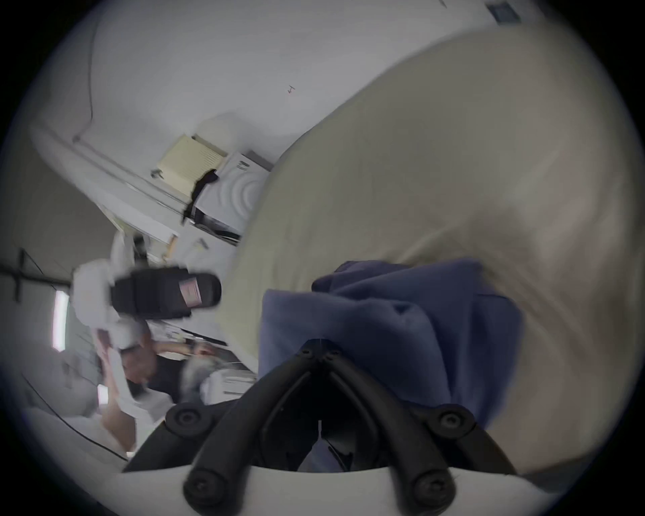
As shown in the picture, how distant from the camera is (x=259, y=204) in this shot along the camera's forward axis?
0.97m

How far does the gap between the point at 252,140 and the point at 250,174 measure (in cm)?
29.9

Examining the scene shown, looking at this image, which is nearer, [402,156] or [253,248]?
[402,156]

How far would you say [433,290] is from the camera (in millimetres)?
111

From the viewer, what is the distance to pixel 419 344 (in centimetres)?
8.8

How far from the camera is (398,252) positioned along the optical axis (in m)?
0.18

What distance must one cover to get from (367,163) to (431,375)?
30.6cm

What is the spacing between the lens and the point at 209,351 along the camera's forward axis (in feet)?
2.72

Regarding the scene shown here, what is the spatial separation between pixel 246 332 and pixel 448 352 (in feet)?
1.39

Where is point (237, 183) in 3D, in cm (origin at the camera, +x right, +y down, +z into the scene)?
(-57.4, -50.7, 114.5)

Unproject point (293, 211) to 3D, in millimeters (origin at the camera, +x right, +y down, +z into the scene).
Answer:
(-74, -116, 465)

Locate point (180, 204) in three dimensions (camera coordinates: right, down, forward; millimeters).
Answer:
(-1472, -559, 1573)

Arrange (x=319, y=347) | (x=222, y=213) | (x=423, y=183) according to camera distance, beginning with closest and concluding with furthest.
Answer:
(x=319, y=347) < (x=423, y=183) < (x=222, y=213)

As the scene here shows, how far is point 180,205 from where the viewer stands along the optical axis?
1571mm

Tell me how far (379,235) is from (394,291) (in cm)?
9.4

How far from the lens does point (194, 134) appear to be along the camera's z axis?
3.814 ft

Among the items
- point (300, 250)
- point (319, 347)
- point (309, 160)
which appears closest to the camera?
point (319, 347)

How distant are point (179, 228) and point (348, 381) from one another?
6.901ft

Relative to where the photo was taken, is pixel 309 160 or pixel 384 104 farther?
pixel 309 160

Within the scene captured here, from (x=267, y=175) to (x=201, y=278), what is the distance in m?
1.36

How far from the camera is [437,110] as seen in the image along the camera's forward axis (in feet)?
0.67

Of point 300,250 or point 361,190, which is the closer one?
point 361,190

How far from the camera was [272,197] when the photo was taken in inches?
29.96
